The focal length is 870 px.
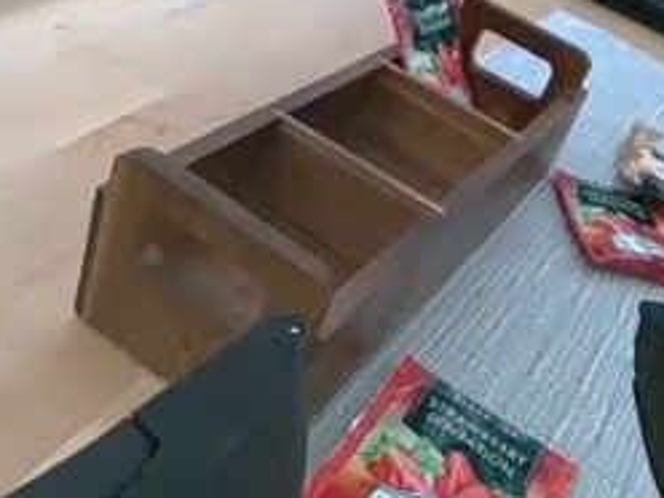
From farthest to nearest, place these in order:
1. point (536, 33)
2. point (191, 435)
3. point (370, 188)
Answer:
point (536, 33) → point (370, 188) → point (191, 435)

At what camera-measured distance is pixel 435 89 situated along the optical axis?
0.359m

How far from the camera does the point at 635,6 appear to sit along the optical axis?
2.244 ft

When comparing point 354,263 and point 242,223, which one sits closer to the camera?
point 242,223

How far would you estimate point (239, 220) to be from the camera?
23.7cm

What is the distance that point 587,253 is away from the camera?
378mm

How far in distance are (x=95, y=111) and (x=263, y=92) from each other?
0.087 m

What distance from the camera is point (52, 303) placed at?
27.6 centimetres

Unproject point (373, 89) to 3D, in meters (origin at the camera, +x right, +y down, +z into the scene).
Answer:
(0.018, -0.067, 0.358)

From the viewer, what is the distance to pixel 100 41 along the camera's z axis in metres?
0.408

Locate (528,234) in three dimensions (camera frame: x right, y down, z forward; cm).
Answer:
(8.8, -0.7, 38.5)

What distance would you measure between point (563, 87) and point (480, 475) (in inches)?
8.10

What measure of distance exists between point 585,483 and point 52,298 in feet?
0.585

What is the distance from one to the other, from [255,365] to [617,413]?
0.825ft

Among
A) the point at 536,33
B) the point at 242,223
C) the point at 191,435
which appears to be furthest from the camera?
the point at 536,33

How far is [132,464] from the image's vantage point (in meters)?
0.069

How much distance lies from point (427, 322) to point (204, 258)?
0.338ft

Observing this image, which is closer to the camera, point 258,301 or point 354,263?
point 258,301

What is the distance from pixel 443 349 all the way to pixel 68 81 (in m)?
0.197

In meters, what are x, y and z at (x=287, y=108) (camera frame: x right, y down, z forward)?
(-0.015, -0.051, 0.310)

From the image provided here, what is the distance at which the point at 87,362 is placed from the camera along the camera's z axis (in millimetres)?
263

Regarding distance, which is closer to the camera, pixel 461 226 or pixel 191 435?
pixel 191 435

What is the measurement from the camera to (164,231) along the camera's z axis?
0.817 feet
